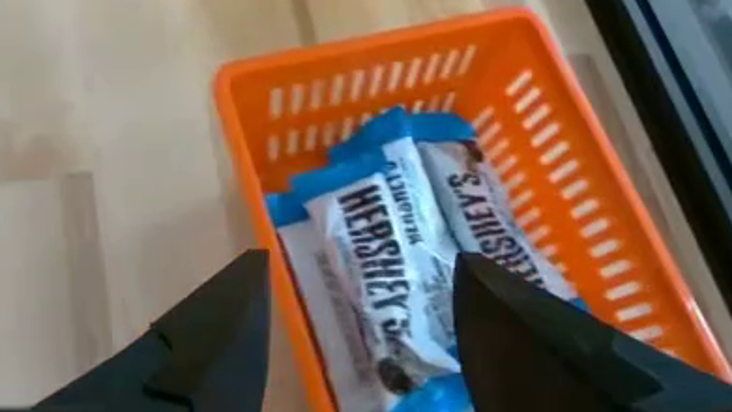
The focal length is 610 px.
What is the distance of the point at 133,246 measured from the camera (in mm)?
206

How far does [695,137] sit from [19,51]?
0.268 m

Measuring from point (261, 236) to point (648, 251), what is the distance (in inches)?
4.52

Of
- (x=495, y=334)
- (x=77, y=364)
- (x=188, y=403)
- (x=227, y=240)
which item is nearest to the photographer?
(x=188, y=403)

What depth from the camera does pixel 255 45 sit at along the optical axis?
24.4 centimetres

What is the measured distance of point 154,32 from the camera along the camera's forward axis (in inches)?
9.28

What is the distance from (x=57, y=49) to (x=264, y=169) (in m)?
0.094

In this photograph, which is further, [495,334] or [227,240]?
[227,240]

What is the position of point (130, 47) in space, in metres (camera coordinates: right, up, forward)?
(-0.093, 0.062, 0.231)

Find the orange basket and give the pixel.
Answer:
(575,186)

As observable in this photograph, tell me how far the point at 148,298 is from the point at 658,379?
17.0 cm

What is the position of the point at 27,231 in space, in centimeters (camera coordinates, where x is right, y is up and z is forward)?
(-11.5, -0.9, 19.9)

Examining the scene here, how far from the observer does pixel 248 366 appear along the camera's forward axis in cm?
8.3

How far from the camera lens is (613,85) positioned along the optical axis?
0.277 m

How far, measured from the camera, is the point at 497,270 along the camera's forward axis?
0.100 metres

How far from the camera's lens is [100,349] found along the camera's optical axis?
0.192 m

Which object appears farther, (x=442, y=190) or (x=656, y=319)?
(x=442, y=190)

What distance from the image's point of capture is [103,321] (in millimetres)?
195
